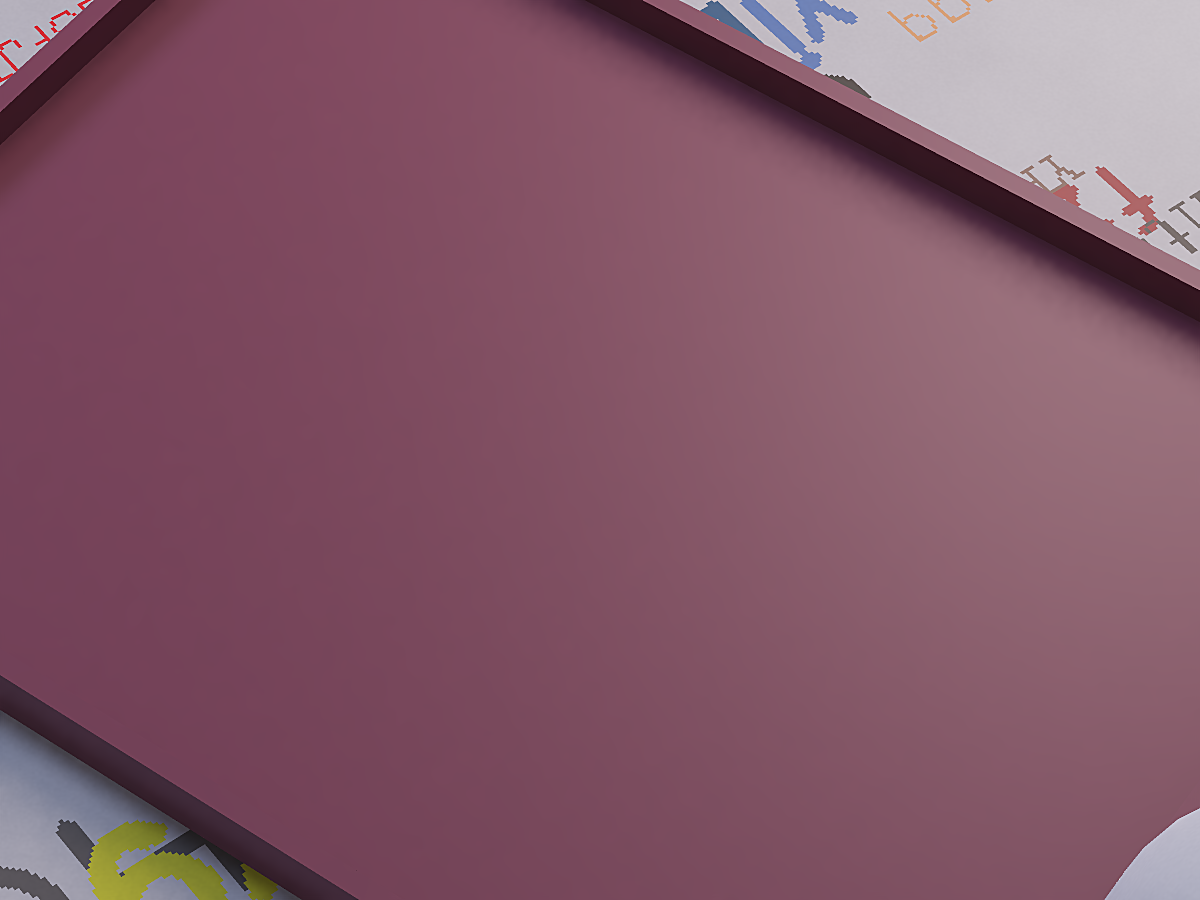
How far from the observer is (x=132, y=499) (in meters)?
0.65

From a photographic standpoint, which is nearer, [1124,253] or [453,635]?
[453,635]

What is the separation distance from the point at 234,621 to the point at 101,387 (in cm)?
5.1

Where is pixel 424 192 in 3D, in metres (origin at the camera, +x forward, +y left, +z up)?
(0.688, 0.029, 0.043)

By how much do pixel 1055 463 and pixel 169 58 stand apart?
6.65 inches

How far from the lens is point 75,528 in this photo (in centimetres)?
64.3

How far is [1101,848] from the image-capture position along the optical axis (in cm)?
61.2

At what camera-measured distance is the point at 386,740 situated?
2.036ft

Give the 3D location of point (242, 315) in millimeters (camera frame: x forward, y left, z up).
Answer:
(670, 58, 22)

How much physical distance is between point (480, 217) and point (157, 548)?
0.09m

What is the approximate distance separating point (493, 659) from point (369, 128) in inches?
4.37

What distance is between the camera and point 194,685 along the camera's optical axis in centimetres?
62.6

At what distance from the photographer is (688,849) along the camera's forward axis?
2.002 feet

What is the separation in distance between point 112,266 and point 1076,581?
0.17 metres

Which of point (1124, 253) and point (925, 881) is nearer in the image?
point (925, 881)

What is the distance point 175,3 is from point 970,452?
0.16m

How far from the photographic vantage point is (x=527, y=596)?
0.64 metres

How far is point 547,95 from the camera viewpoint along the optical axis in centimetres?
70.2

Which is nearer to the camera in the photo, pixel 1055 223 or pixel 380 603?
pixel 380 603

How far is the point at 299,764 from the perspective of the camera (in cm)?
61.8

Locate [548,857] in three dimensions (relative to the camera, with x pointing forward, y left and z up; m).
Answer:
(0.609, 0.008, -0.060)
